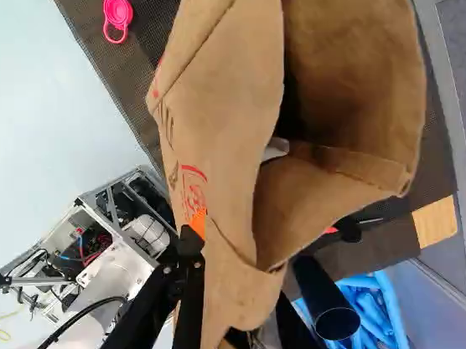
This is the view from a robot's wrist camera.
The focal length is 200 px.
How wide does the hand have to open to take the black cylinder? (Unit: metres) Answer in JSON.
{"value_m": 0.078}
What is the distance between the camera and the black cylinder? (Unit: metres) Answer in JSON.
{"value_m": 0.416}
